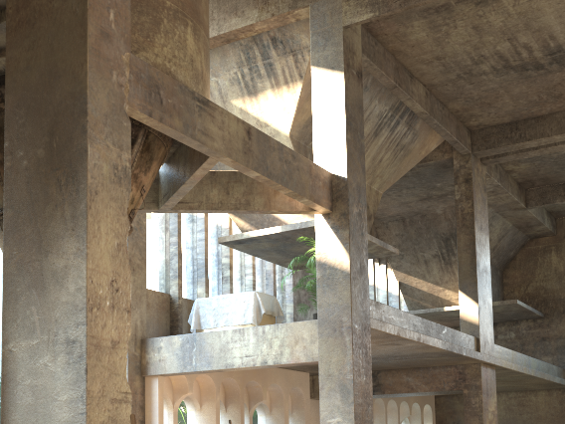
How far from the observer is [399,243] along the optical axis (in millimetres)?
27251

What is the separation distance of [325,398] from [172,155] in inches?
177

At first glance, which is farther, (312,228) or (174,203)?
(312,228)

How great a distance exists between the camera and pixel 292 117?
55.8 feet

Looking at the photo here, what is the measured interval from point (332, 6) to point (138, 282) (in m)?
6.00

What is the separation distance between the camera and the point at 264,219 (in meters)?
18.2

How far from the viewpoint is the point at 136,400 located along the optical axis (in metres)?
16.0

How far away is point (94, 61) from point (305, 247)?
1078 centimetres

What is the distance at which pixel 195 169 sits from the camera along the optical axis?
1241cm

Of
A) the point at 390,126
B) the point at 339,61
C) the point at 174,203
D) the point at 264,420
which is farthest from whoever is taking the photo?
the point at 264,420

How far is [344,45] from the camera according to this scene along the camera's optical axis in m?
15.2

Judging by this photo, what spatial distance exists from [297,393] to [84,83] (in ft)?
46.6

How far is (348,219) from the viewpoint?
14.4 meters

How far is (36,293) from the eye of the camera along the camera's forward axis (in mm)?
8006

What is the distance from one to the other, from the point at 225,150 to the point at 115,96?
3.43m

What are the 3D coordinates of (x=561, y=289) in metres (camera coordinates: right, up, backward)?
(8.93, -2.51, -28.71)

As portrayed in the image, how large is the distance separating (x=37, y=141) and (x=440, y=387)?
14258 millimetres

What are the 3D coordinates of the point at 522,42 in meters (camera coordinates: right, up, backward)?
(4.43, 3.06, -17.42)

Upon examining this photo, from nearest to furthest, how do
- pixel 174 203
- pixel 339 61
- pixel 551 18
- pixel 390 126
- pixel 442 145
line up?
pixel 174 203, pixel 339 61, pixel 551 18, pixel 390 126, pixel 442 145

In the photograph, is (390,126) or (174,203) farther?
(390,126)

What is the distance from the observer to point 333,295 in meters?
14.2

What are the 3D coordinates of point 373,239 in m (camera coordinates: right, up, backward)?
(1.88, -0.59, -18.49)
